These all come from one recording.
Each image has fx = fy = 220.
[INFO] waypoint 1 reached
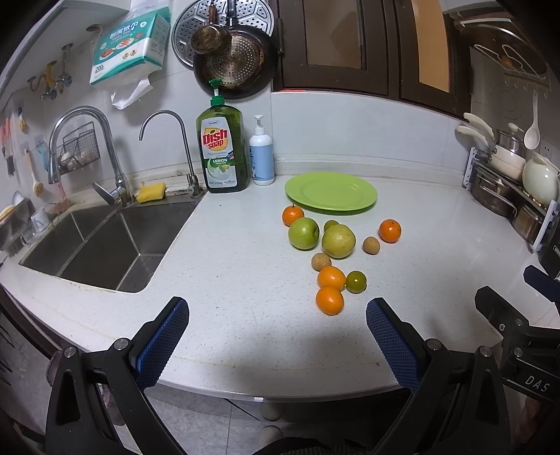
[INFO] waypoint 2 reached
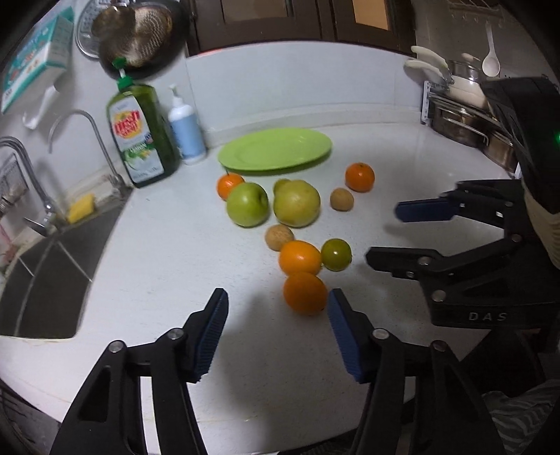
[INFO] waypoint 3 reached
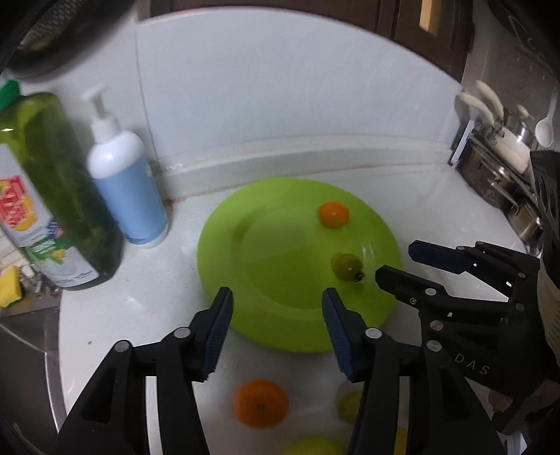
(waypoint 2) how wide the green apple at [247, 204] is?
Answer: About 4.8 centimeters.
